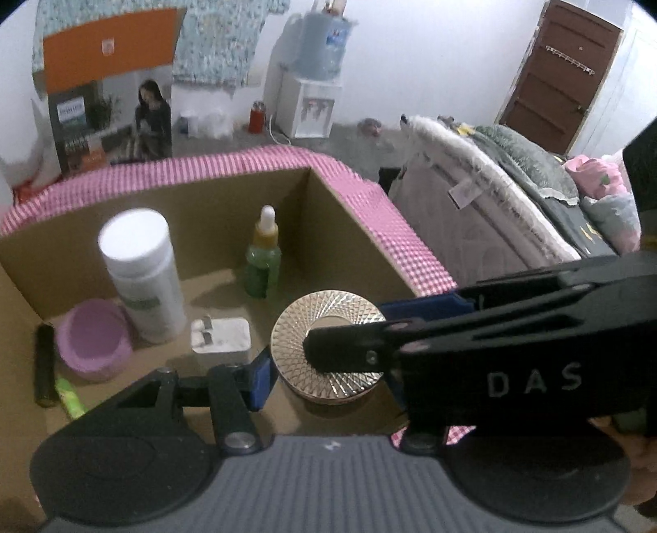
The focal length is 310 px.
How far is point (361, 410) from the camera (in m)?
0.24
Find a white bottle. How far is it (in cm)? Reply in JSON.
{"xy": [141, 275], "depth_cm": 17.8}
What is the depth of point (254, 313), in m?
0.29
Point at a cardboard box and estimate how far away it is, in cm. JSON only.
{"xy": [357, 229], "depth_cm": 23.5}
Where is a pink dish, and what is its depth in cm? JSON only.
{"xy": [92, 340], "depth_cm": 21.1}
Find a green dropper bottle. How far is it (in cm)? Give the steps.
Position in the image: (263, 259)
Opposite edges: (247, 250), (280, 254)
Size in the image = √((280 − 247)² + (254 − 250)²) = 33 px
Physical size ≈ 3.0 cm
Depth = focal length × physical size ÷ size in the image = 310 × 3.0 ÷ 33 = 28.2 cm
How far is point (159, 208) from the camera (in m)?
0.22
